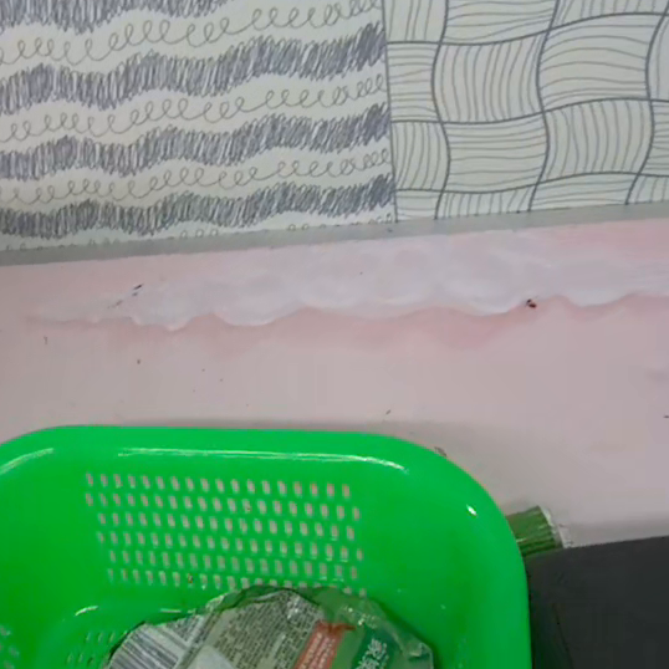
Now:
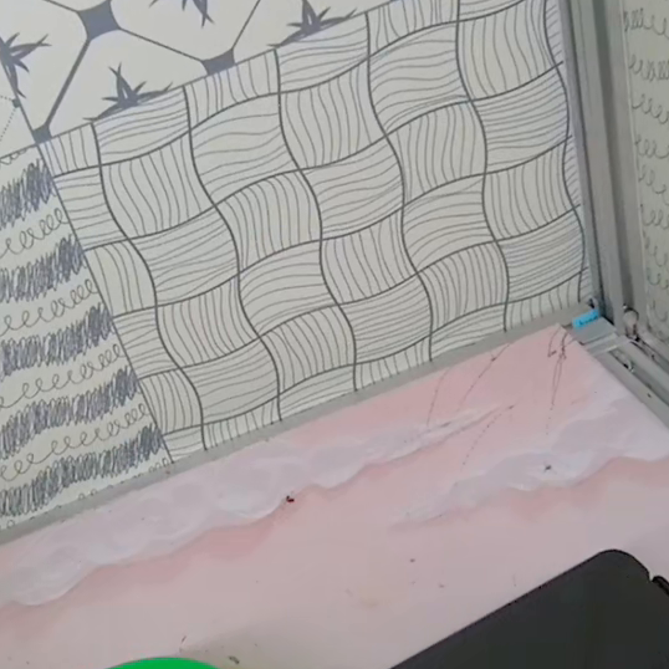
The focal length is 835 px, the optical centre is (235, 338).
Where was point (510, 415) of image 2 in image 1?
out of view
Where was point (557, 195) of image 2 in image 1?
out of view
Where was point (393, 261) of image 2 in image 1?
out of view
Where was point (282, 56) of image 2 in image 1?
out of view
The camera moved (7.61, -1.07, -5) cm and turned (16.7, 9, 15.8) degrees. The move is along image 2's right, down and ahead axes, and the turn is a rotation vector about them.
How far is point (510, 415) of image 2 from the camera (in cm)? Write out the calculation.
Match in image 1: out of view, so can't triangulate
Depth ~ 60.5 cm
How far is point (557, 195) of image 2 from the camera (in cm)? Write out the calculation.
Match in image 1: out of view, so can't triangulate
Depth ~ 67.1 cm
